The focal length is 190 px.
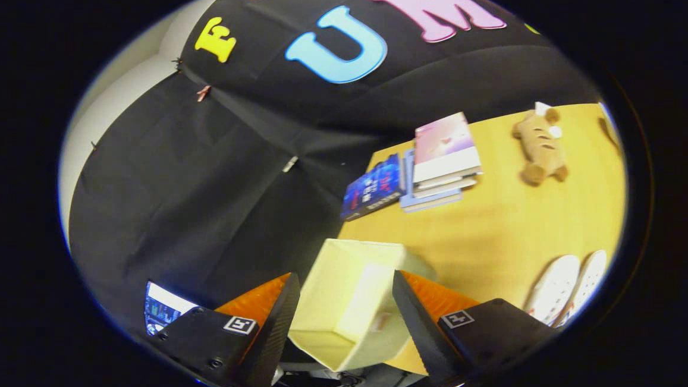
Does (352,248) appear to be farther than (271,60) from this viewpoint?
No

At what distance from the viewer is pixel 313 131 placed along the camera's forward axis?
974 mm

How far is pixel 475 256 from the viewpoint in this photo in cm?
29.4

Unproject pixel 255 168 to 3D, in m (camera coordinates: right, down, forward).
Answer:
(-0.457, -0.149, 0.929)

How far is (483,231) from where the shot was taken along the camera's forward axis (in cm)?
31.3

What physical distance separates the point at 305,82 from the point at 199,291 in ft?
3.746

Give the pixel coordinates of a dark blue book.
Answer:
(373,189)

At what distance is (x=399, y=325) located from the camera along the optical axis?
0.758 ft

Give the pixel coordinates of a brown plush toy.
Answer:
(539, 147)

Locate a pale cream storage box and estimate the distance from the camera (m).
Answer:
[346,308], 0.397 m

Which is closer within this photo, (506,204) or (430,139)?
(506,204)

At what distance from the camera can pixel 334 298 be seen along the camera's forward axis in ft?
1.252

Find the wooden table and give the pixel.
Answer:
(512, 230)

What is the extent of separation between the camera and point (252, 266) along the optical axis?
763mm

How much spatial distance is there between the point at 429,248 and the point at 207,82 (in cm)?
140.3

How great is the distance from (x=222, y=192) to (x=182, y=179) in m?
0.231

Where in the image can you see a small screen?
(162,308)

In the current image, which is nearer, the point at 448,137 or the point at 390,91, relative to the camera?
the point at 448,137

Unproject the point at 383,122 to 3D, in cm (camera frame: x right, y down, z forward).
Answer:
(16.5, -34.7, 76.4)

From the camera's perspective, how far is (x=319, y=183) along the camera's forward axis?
3.611 feet

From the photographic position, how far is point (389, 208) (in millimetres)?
574

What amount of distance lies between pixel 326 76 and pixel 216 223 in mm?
851
